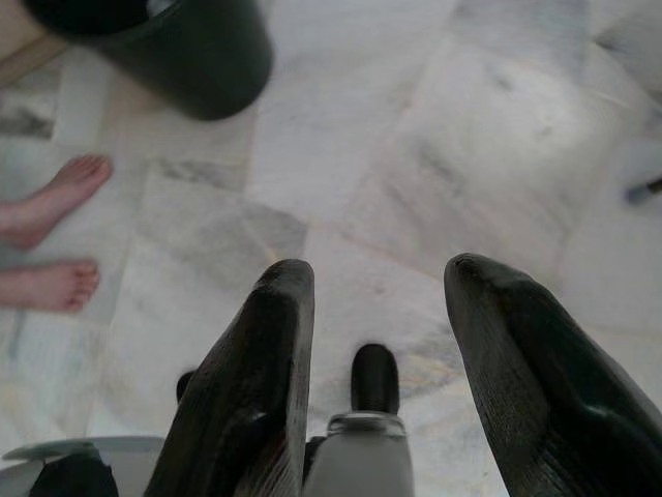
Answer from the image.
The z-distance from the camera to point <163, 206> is seventy-five centimetres.
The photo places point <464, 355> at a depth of nine centimetres.
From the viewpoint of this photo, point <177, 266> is seventy-three centimetres away.
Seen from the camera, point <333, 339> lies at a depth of sixty-six centimetres.
